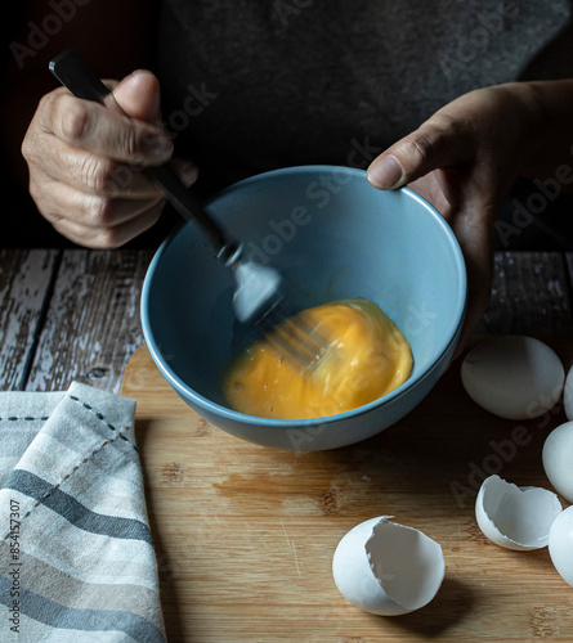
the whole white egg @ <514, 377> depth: 556 mm
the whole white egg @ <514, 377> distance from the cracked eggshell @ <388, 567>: 123 mm
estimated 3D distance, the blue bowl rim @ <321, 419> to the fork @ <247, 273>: 103 mm
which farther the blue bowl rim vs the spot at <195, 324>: The spot at <195, 324>
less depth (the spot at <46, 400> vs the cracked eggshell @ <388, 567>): The cracked eggshell @ <388, 567>
